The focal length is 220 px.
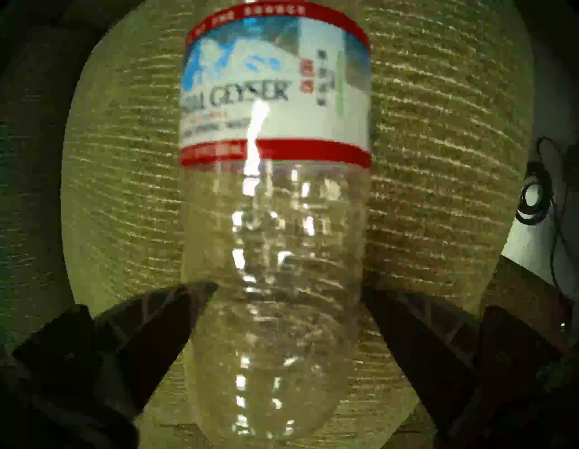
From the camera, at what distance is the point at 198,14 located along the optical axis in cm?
12.6

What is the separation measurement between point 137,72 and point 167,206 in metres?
0.11

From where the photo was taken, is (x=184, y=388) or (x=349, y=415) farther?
(x=184, y=388)

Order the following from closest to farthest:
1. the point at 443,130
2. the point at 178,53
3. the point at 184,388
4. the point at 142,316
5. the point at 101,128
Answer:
the point at 142,316 → the point at 443,130 → the point at 178,53 → the point at 101,128 → the point at 184,388

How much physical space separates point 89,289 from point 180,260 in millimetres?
154

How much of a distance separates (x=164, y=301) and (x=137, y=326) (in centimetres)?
1.5

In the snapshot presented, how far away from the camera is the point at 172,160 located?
140 millimetres

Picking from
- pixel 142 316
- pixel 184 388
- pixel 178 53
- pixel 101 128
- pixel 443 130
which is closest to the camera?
pixel 142 316

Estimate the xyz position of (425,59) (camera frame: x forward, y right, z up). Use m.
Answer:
(0.087, 0.064, 0.077)

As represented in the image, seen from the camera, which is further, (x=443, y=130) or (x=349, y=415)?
(x=349, y=415)

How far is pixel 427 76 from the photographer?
0.291ft

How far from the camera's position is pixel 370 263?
0.357 feet

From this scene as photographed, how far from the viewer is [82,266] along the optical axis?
7.96 inches

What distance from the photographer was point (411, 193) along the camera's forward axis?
0.10 m

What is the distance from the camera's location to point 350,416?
138 mm

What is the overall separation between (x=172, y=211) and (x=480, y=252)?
0.19 metres

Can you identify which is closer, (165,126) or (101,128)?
(165,126)

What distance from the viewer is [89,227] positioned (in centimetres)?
18.2

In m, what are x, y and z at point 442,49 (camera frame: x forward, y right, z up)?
(0.084, 0.074, 0.083)

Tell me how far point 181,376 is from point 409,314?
220 millimetres

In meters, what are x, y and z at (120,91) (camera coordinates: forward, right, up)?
(0.148, -0.134, 0.105)

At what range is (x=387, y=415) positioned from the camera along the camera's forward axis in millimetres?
139

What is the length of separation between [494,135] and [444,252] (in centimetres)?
6.5
